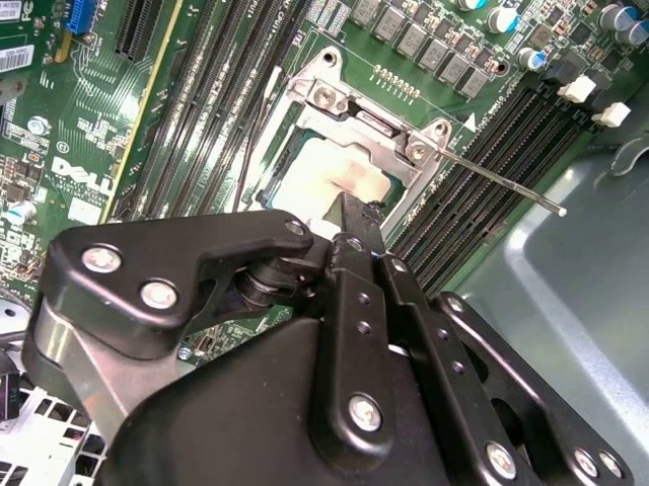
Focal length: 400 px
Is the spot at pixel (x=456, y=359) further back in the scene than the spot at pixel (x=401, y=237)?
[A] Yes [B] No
[B]
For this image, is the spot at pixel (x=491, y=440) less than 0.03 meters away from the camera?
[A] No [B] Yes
[A]
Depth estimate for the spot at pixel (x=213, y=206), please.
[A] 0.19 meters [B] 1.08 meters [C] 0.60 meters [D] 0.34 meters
[A]
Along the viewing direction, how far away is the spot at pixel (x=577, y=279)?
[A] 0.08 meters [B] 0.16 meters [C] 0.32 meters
[B]
